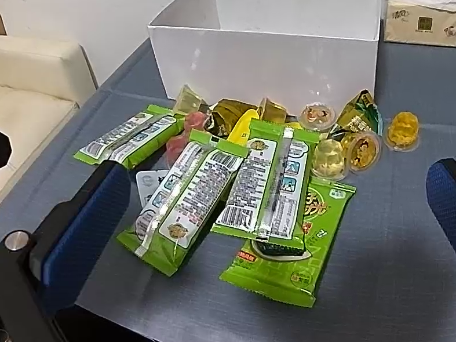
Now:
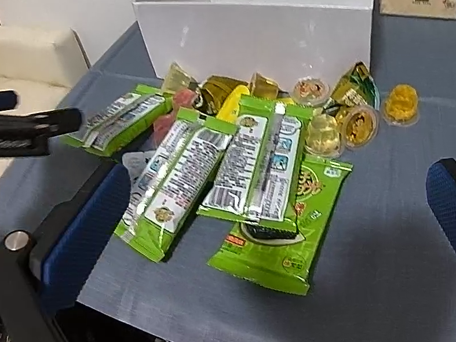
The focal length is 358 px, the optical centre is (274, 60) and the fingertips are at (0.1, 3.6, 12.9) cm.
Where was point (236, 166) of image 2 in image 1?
[247, 186]
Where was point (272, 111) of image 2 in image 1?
[280, 135]
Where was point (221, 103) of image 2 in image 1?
[232, 126]
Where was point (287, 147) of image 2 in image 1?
[295, 170]
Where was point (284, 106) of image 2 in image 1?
[292, 130]
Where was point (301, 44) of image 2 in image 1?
[308, 71]
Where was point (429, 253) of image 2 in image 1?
[427, 270]
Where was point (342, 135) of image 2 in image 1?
[347, 159]
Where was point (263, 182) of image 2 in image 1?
[273, 203]
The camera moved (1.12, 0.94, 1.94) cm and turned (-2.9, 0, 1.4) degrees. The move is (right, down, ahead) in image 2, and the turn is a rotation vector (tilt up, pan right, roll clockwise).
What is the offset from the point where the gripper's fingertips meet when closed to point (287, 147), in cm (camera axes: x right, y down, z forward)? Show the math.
Match in image 1: (295, 170)
Lens distortion: too large to triangulate
Depth: about 32.5 cm
Right of the camera = (x - centre x) * depth / focal length = (287 - 274) * 32.5 / 358 = 1.2 cm
Down from the camera = (y - centre y) * depth / focal length = (147 - 60) * 32.5 / 358 = 7.9 cm
Offset = (right, down, depth) - fingertips = (1.2, 7.9, 32.5) - (0.1, 3.6, 12.9) = (1.1, 4.3, 19.6) cm
Between the fingers? no
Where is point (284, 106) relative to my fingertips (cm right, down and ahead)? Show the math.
Match in image 1: (292, 130)
Lens distortion: small
With the camera's turn undone = (292, 130) rotated by (2.9, 0, -1.4) degrees = (293, 111)
Disparity in x = 293 - 284 = 9 px, too small to triangulate
Depth: about 37.8 cm
Right of the camera = (x - centre x) * depth / focal length = (284 - 274) * 37.8 / 358 = 1.1 cm
Down from the camera = (y - centre y) * depth / focal length = (106 - 60) * 37.8 / 358 = 4.9 cm
Offset = (right, down, depth) - fingertips = (1.1, 4.9, 37.8) - (0.1, 3.6, 12.9) = (1.0, 1.3, 24.9) cm
Between the fingers? no
